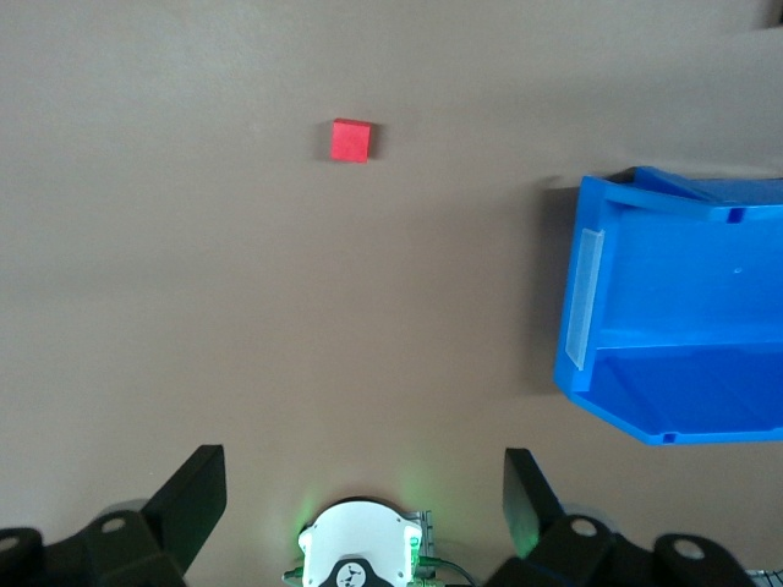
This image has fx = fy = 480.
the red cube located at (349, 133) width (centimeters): 3.4
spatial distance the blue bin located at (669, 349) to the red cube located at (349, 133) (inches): 17.5
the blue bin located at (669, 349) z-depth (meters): 0.562
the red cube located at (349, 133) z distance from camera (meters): 0.438
